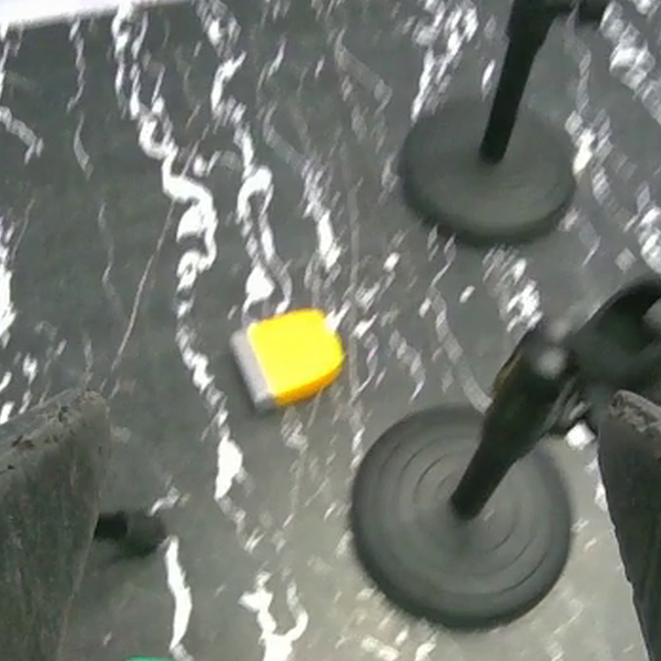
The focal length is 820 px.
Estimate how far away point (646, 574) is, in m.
0.13
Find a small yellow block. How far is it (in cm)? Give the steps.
Location: (287, 346)
Edge pixels: (242, 373), (339, 341)
Apparent size = √((339 − 242)² + (373 − 341)²) = 102 px
Real size ≈ 5.4 cm
Distance from the camera = focal length × real size ÷ apparent size = 820 × 5.4 ÷ 102 = 43.4 cm
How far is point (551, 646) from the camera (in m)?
0.39
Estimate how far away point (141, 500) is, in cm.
41.6
